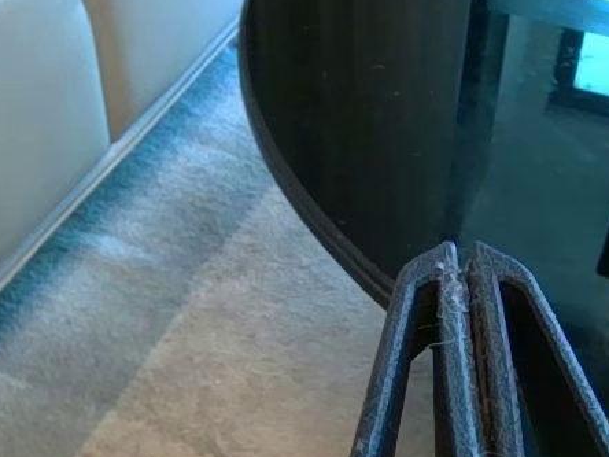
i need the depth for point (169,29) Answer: 46.9 inches
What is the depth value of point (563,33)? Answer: 28.5 inches
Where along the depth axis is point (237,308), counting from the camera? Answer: 44.0 inches
